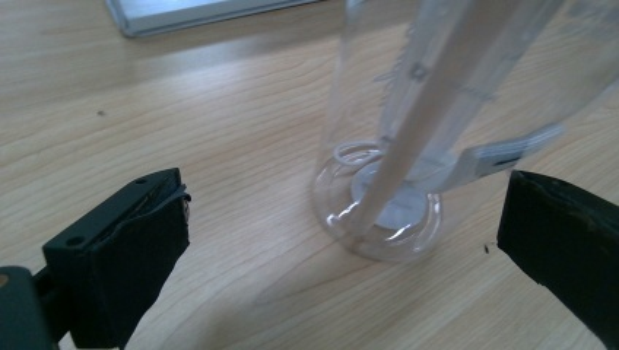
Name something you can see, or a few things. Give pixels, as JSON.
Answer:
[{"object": "pale straw", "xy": [429, 110]}]

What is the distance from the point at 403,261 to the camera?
0.159 meters

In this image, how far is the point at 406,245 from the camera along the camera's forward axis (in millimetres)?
159

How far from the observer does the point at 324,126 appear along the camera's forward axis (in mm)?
197

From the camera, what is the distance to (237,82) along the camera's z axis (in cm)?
20.7

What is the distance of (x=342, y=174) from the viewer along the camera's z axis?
17.6 cm

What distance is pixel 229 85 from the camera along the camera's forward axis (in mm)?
205

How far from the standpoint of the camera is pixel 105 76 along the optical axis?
19.5 centimetres
